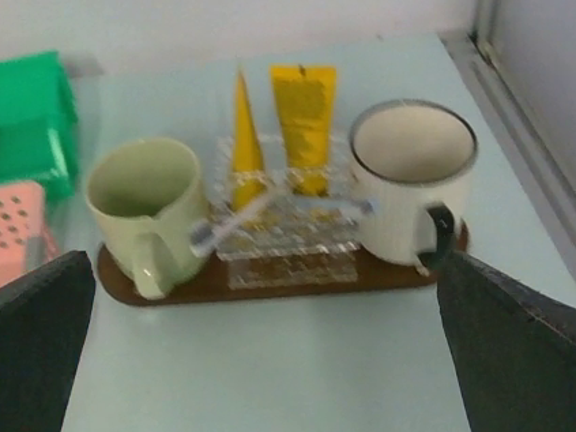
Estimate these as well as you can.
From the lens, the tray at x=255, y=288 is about 46 cm away.
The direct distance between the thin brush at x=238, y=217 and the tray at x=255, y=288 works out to 9 cm.
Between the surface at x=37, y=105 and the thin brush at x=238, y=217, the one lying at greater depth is the surface at x=37, y=105.
